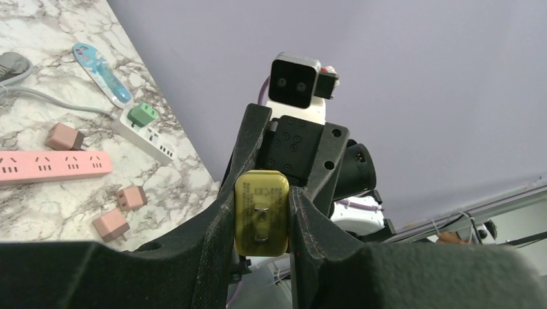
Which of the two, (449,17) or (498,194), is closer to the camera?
(449,17)

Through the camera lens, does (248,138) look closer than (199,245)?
No

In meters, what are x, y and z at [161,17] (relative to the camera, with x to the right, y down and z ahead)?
(-0.325, -0.401, 0.788)

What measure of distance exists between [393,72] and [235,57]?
16.63 inches

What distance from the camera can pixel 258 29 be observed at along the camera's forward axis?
0.742m

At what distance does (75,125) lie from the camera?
20.63 inches

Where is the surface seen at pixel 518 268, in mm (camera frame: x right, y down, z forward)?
(29, 13, 33)

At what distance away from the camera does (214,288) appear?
0.079m

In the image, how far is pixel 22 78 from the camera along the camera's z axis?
44.3 centimetres

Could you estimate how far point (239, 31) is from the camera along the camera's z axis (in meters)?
0.754

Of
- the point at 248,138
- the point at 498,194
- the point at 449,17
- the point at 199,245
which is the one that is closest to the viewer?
the point at 199,245

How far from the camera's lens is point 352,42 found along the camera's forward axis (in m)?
0.705

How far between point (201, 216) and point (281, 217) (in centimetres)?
4.5

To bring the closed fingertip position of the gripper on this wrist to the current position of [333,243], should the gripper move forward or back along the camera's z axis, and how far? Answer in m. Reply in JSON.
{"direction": "back", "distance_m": 0.074}

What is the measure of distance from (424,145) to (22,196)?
850mm

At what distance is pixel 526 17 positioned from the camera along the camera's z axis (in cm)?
62.2

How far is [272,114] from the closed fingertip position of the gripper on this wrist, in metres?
0.124

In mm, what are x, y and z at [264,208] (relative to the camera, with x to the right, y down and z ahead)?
(-5, 24, 134)

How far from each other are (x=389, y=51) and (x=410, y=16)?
0.088 metres

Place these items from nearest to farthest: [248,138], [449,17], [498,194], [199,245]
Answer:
[199,245]
[248,138]
[449,17]
[498,194]

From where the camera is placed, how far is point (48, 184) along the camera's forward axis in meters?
0.441

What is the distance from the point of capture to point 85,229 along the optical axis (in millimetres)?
462

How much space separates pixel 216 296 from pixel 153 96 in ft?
2.580

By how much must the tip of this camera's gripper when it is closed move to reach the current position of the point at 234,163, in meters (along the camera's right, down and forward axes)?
(-0.022, -0.014, 0.046)

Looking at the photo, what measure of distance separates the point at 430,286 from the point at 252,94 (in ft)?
2.610

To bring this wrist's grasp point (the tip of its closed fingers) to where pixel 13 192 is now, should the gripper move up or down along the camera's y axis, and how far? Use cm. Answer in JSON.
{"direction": "down", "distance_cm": 3.1}
